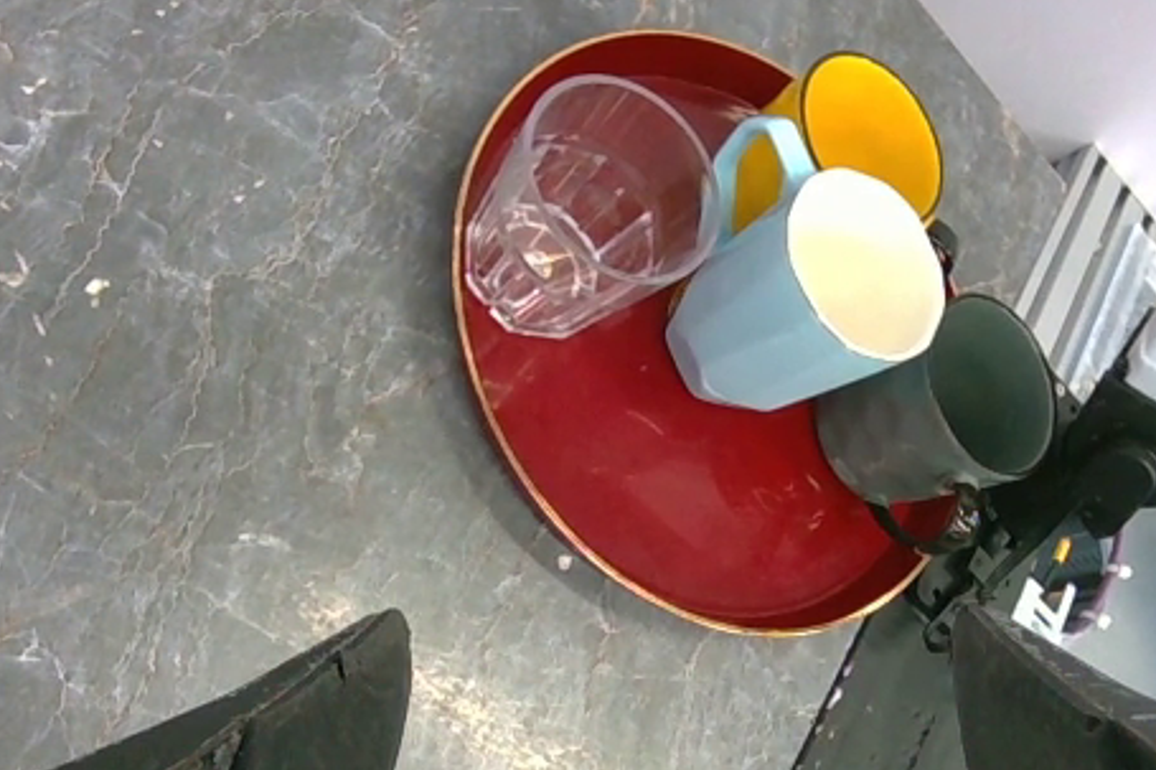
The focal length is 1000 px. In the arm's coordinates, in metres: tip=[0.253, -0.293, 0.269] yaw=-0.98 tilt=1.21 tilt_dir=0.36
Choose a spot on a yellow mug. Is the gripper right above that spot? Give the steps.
Yellow mug: pixel (860, 118)
Going straight down, the gripper lands at: (321, 718)
Offset right in the picture ≈ 0.205 m
Offset up in the picture ≈ 0.280 m
Picture right, in the arm's axes = (cos(yaw), sin(yaw)) = (cos(-0.98), sin(-0.98)) = (0.557, -0.830)
Picture up, in the arm's axes = (-sin(yaw), cos(yaw)) = (0.830, 0.557)
Move = offset right · picture right + offset up · picture up = 0.205 · (0.557, -0.830) + 0.280 · (0.830, 0.557) = (0.347, -0.014) m
Goal = tip + move = (0.253, -0.293) + (0.347, -0.014) = (0.600, -0.307) m
Length of the move = √(0.347² + (-0.014)²) = 0.347 m
Lined up (within 0.02 m)? 0.347 ≥ 0.02, so no
